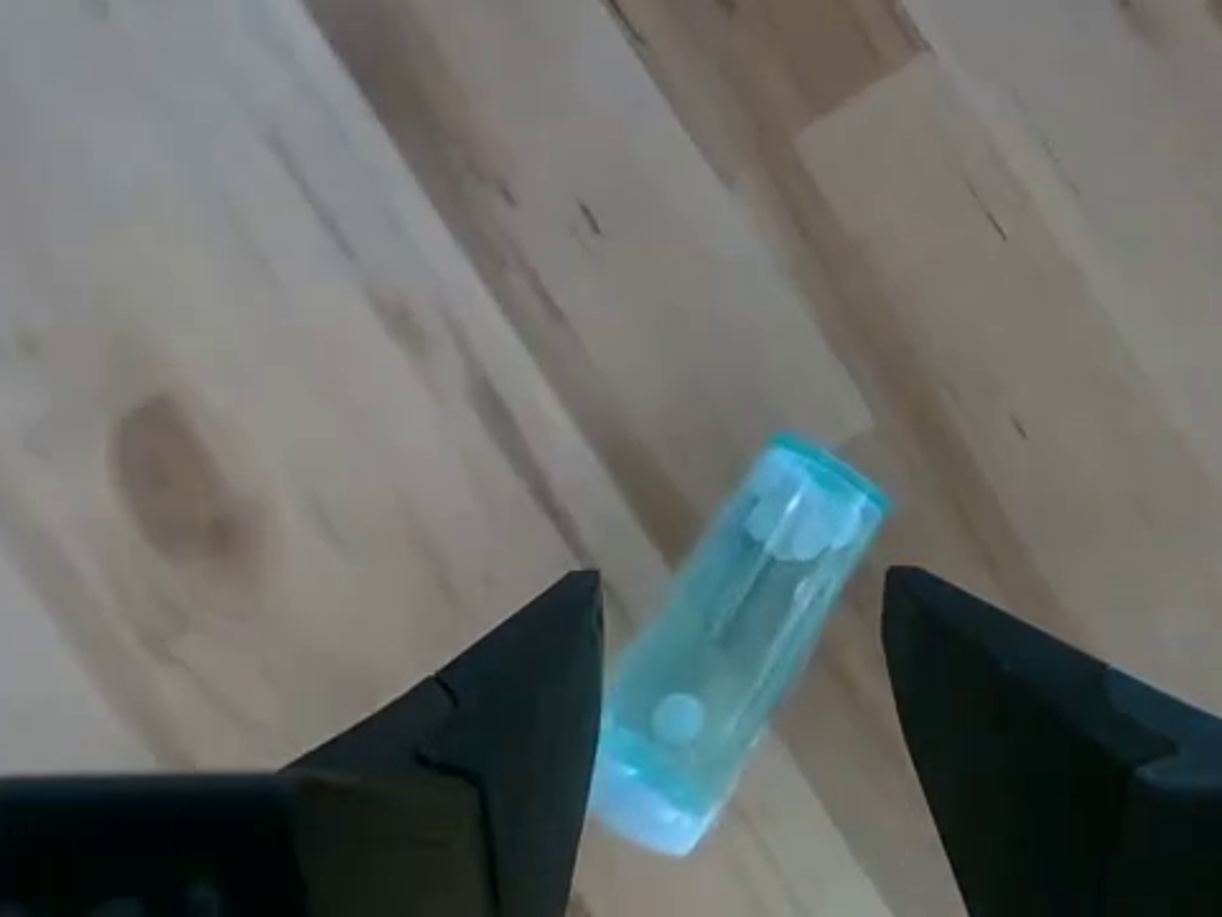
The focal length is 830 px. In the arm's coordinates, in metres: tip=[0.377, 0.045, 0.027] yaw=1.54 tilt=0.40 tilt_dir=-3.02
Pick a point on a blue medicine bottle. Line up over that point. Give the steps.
Blue medicine bottle: at (737, 655)
Where the gripper would land: (754, 583)
Gap right in the image ~ -0.003 m
Gap up in the image ~ -0.011 m
Image right, in the arm's axes = (cos(yaw), sin(yaw)) = (cos(1.54), sin(1.54)) = (0.031, 1.000)
Image up, in the arm's axes = (-sin(yaw), cos(yaw)) = (-1.000, 0.031)
Move = gap right * image right + gap up * image up = -0.003 * (0.031, 1.000) + (-0.011) * (-1.000, 0.031) = (0.011, -0.003) m
Goal = tip + move = (0.377, 0.045) + (0.011, -0.003) = (0.388, 0.042) m
Distance to move = sqrt(0.011**2 + (-0.003)**2) = 0.011 m
Lined up before moving (within 0.02 m)? 0.011 < 0.02, so yes
